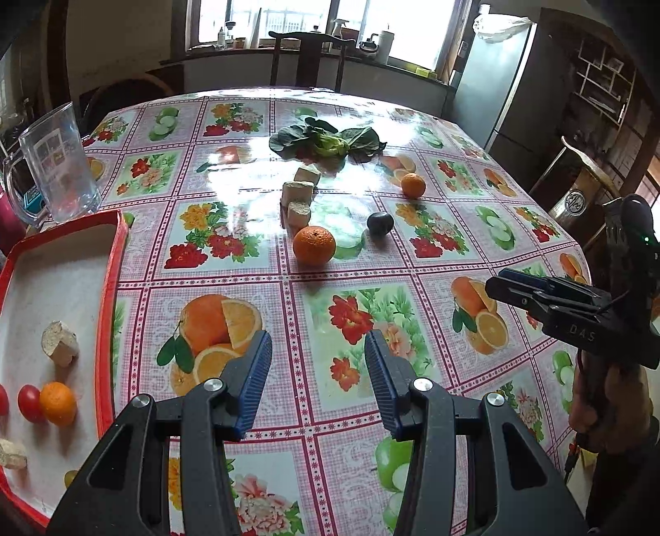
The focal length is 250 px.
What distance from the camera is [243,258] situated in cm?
21.9

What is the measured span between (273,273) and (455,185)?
34.3 centimetres

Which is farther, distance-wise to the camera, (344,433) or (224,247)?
(224,247)

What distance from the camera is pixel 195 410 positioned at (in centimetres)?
6.1

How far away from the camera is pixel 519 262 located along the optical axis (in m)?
0.271

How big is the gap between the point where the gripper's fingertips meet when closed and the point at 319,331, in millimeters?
59

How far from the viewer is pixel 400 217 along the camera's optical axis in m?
0.291

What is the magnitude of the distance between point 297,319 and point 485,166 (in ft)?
1.678

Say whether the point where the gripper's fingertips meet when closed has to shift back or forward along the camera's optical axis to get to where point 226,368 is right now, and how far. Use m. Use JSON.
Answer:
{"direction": "back", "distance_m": 0.045}

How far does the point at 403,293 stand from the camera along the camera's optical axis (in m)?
0.222

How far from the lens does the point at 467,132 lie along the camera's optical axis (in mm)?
1240

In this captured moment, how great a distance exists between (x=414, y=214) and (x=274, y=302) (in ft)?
0.695

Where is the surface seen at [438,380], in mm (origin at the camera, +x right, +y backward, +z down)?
(97, -174, 89)

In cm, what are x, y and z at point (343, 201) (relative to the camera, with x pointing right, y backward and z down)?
(3.1, -29.2, -8.2)

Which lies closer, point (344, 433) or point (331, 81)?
point (344, 433)

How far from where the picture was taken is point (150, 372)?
0.144 metres

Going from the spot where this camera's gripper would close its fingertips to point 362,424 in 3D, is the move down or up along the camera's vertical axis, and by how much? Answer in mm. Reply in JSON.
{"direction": "down", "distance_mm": 70}

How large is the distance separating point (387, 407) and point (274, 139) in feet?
1.226

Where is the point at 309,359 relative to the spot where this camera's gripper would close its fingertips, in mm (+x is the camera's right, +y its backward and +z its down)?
(-5, -44, 29)

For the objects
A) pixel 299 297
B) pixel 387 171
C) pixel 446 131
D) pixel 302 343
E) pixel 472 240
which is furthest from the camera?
pixel 446 131

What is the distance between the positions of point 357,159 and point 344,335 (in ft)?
0.900

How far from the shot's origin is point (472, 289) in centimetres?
23.9

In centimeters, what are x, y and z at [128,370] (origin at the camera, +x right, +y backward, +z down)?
(-14.1, -14.0, 7.5)

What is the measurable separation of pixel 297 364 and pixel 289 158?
27.5 cm

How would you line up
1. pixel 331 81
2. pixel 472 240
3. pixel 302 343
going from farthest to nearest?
1. pixel 331 81
2. pixel 472 240
3. pixel 302 343

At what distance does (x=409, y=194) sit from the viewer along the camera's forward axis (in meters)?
0.318
